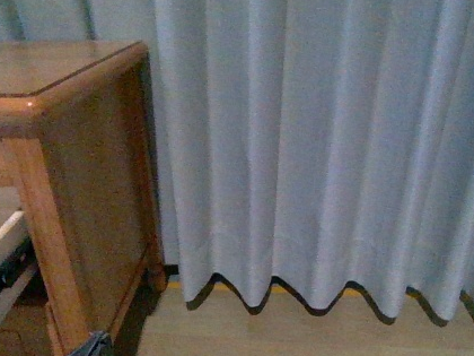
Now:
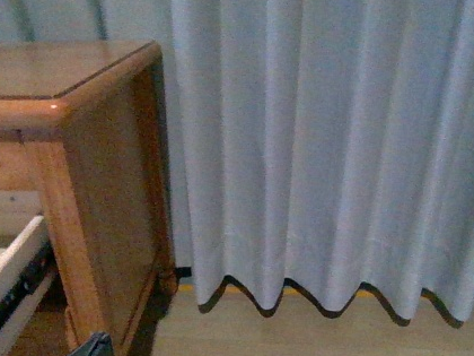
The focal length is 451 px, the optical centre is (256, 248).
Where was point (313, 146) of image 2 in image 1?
[298, 146]
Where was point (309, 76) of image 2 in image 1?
[293, 76]
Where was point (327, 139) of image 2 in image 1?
[312, 139]
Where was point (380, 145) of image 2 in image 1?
[364, 145]
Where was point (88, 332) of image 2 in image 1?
[70, 327]
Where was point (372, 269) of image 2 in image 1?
[359, 268]
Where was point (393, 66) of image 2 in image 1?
[375, 67]
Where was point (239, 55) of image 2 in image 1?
[224, 56]
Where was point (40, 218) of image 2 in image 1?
[20, 214]
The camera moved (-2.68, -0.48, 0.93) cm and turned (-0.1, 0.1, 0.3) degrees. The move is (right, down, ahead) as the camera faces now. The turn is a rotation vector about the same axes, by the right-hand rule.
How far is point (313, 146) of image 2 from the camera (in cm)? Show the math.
Match in image 1: (298, 146)
Lens distortion: small
Without the rotation = (298, 146) rotated by (0.1, -0.1, -0.3) degrees = (297, 145)
Parallax in x = 297 - 313 = -16 px
Pixels from centre = 297 - 256 = 41 px
Depth = (focal length * move right - pixels from centre * move ahead) / parallax = (451 * (-2.68) - 41 * 0.93) / (-16) = (-1208.68 - 38.13) / (-16) = -1246.81 / (-16) = 77.9 cm
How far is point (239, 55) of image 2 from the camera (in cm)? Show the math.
Match in image 1: (224, 56)
Lens distortion: small
Without the rotation = (224, 56) rotated by (0.1, -0.1, -0.3) degrees = (222, 55)
Parallax in x = 222 - 239 = -17 px
Pixels from centre = 222 - 256 = -34 px
Depth = (focal length * move right - pixels from centre * move ahead) / parallax = (451 * (-2.68) - (-34) * 0.93) / (-17) = (-1208.68 - (-31.62)) / (-17) = -1177.06 / (-17) = 69.2 cm
